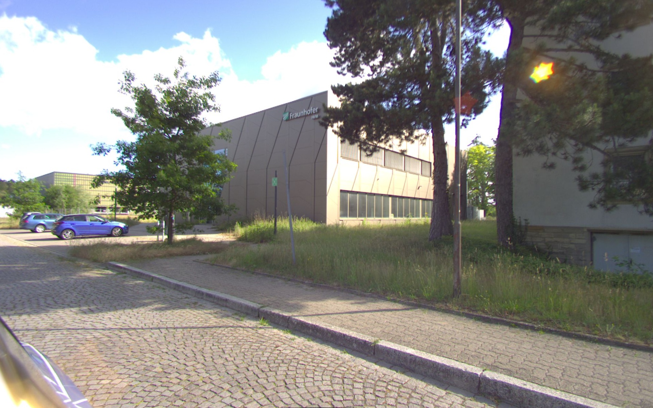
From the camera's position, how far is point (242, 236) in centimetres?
1900

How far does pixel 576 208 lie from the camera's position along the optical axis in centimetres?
1471

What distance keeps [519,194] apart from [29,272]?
18565 mm

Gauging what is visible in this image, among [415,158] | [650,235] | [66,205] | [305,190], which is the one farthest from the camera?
[66,205]

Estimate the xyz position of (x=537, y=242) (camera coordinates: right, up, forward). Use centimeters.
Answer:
(993, -176, 1561)

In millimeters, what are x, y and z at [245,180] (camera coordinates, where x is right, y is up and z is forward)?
(-6788, 1994, 30387)

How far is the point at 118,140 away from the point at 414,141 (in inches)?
388

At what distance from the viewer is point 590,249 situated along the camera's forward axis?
1434 cm

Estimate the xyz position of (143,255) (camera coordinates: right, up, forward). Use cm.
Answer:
(-558, -159, 1063)

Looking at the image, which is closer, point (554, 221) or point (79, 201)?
point (554, 221)

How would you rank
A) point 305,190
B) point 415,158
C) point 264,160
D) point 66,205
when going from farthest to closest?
point 66,205 → point 415,158 → point 264,160 → point 305,190

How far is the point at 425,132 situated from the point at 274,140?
19.7m

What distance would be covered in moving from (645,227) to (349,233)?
12.5m

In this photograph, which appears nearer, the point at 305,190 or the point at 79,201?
the point at 305,190

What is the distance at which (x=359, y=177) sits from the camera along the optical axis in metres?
27.0

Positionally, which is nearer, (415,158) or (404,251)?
(404,251)

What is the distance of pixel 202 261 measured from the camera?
381 inches

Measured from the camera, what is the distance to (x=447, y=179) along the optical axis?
13508 mm

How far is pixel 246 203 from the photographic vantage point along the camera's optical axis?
30.2 metres

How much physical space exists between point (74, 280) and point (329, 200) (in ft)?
57.9

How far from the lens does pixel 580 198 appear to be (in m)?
14.6

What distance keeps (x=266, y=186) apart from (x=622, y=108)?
24069mm

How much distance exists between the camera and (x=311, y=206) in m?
24.9
